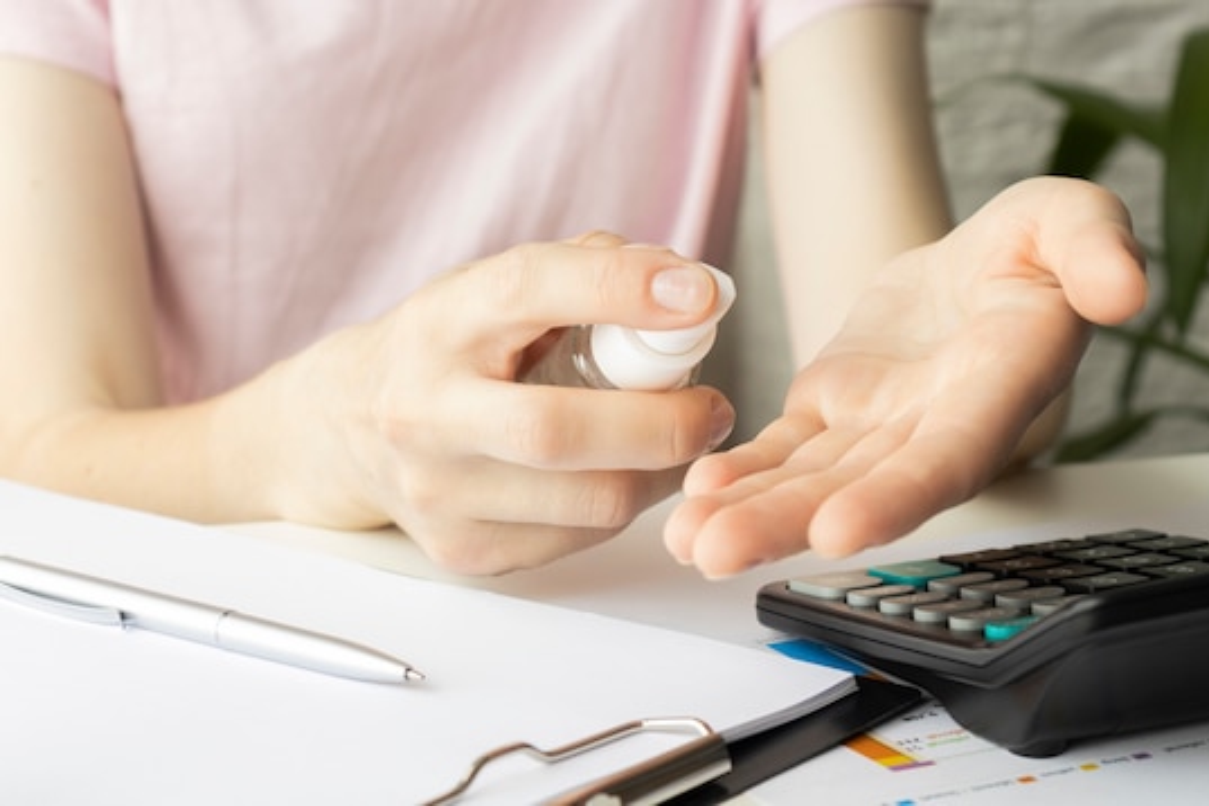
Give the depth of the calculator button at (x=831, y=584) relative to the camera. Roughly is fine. 53 centimeters
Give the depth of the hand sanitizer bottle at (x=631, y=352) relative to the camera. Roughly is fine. 52 centimeters
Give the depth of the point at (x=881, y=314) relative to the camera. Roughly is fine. 60 centimeters
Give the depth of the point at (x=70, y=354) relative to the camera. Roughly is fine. 78 centimeters
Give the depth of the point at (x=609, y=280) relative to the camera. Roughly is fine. 51 centimeters
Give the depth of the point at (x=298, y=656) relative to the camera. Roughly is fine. 51 centimeters
